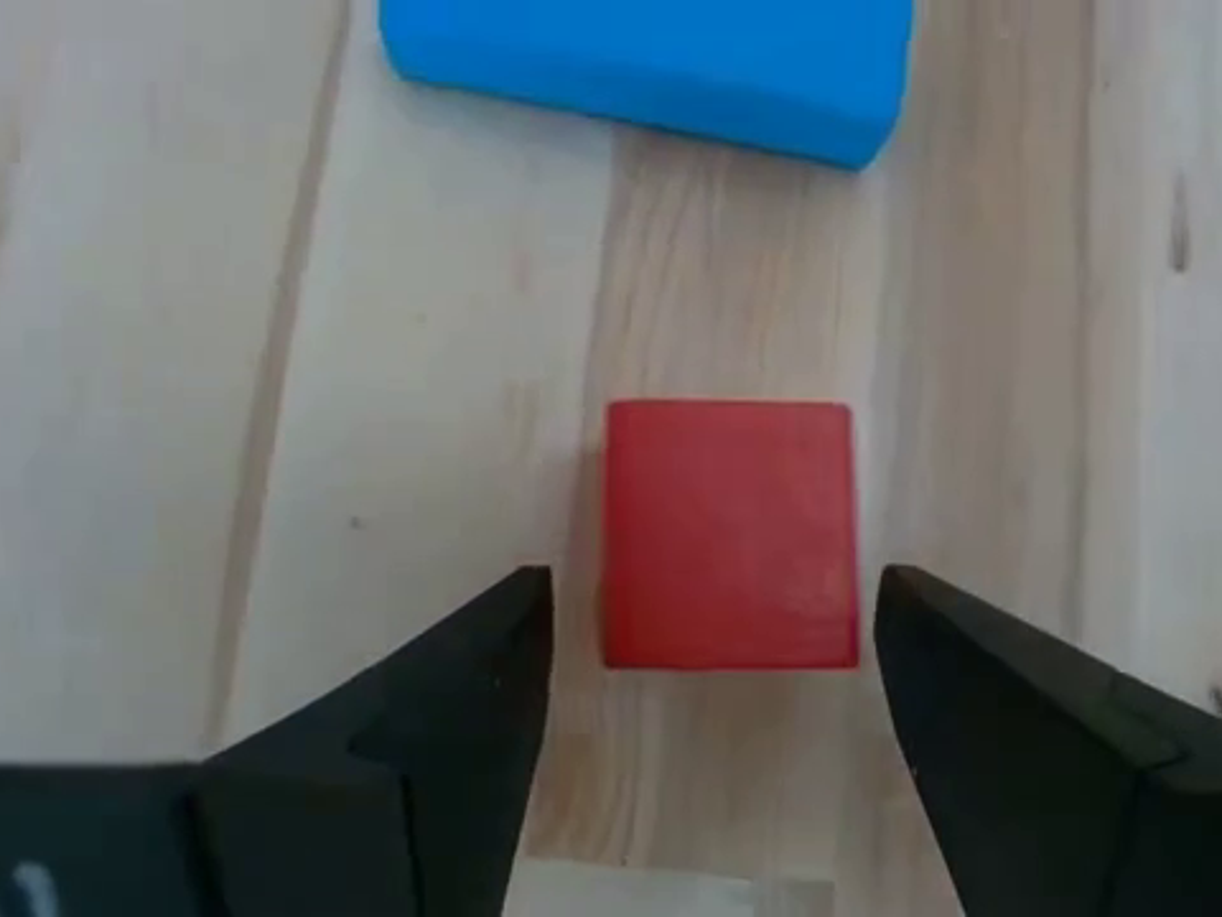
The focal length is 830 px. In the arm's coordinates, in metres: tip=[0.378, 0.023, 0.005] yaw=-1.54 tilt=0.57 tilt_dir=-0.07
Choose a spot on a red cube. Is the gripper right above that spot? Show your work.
Red cube: at (731, 533)
Spot straight below the gripper: (723, 606)
Offset right in the image ~ -0.002 m
Offset up in the image ~ 0.007 m
Image right, in the arm's axes = (cos(yaw), sin(yaw)) = (cos(-1.54), sin(-1.54)) = (0.031, -1.000)
Image up, in the arm's axes = (-sin(yaw), cos(yaw)) = (1.000, 0.031)
Move = offset right * image right + offset up * image up = -0.002 * (0.031, -1.000) + 0.007 * (1.000, 0.031) = (0.007, 0.002) m
Target = tip + move = (0.378, 0.023) + (0.007, 0.002) = (0.385, 0.025) m
Distance to move = sqrt(0.007**2 + 0.002**2) = 0.007 m
Lined up (within 0.02 m)? 0.007 < 0.02, so yes
